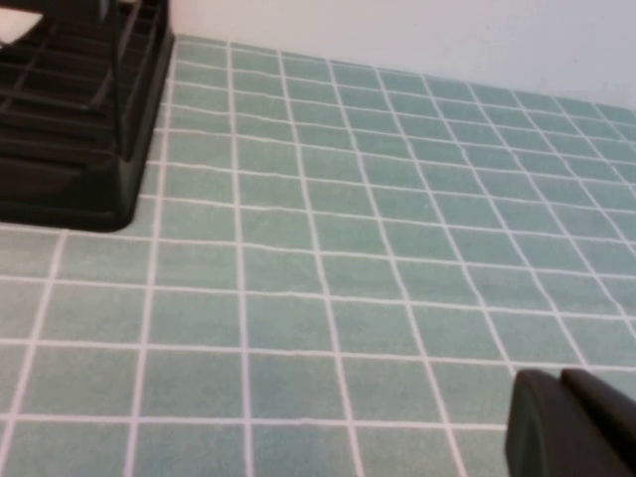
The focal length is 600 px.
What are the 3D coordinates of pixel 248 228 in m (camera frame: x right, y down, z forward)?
(-0.038, -0.011, 0.372)

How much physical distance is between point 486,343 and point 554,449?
0.271 m

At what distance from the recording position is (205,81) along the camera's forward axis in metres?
0.489

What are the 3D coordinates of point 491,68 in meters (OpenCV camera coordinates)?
(0.179, -0.176, 0.599)

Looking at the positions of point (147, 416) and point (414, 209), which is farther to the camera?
point (414, 209)

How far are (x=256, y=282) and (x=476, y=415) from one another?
0.136 meters

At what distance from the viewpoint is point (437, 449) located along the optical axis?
286mm

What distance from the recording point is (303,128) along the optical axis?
471 millimetres

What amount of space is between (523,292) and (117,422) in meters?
0.255

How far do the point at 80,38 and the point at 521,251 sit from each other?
35.4 centimetres

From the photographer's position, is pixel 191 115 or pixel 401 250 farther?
pixel 191 115

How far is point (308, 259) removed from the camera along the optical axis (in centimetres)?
36.2

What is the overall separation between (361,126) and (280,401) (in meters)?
0.275

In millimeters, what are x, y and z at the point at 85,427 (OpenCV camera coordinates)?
(-95, 77, 256)

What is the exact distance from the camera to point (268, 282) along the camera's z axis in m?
0.341

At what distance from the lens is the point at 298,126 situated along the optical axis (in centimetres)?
47.1

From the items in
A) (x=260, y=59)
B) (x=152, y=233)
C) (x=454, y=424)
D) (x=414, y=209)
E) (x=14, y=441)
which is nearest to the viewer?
(x=14, y=441)

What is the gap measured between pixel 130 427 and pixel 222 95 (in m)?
0.296

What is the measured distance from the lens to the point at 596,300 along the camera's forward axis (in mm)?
395

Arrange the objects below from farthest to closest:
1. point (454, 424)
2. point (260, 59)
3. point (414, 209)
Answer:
point (260, 59) > point (414, 209) > point (454, 424)

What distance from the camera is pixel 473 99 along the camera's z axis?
576 mm

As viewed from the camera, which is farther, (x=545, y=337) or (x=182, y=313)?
(x=545, y=337)

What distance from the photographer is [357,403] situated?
0.967ft
